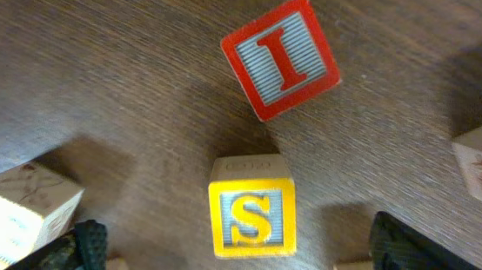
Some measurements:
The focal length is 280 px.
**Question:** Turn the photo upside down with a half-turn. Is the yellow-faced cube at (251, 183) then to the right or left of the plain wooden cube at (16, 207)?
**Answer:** left

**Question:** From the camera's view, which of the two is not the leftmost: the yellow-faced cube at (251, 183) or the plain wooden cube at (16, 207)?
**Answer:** the yellow-faced cube

